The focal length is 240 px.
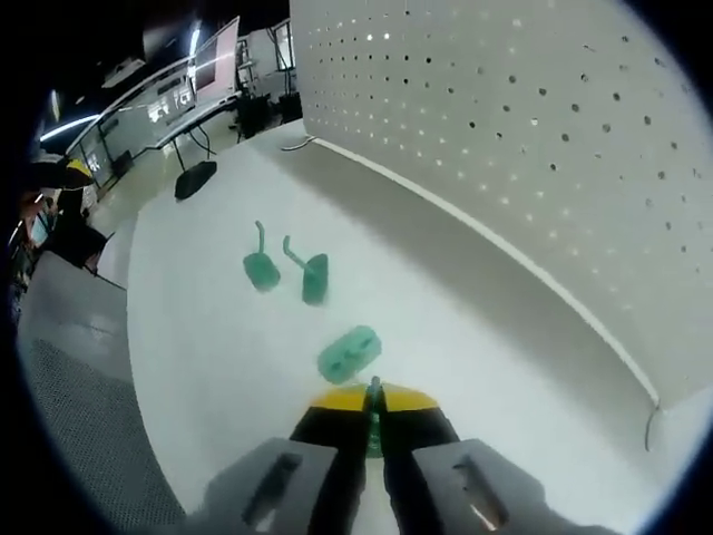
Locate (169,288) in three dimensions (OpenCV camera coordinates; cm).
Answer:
(-22.2, 1.6, 18.8)

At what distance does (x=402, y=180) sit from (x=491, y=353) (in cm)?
21.3

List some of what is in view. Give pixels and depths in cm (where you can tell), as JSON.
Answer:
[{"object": "small green plastic hook", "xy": [373, 399]}, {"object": "slotted green plastic mounting plate", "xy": [348, 354], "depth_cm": 15.1}]

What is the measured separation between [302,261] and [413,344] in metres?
0.12

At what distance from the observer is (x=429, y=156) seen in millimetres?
214

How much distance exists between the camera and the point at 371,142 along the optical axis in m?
0.27

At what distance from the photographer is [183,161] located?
89.64 inches

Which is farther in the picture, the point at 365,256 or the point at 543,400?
the point at 365,256

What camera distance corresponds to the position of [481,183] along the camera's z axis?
18.6 cm

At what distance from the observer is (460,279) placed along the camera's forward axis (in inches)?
7.40

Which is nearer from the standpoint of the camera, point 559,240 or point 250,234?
point 559,240

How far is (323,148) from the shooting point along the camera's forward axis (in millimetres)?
345

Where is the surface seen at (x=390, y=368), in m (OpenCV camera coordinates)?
(0.012, 0.063, 0.147)

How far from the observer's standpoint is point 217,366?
0.14m

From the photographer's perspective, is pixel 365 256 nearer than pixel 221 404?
No

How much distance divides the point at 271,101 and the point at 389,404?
4.37 m

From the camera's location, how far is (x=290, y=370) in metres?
0.15

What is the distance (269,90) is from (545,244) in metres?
4.84
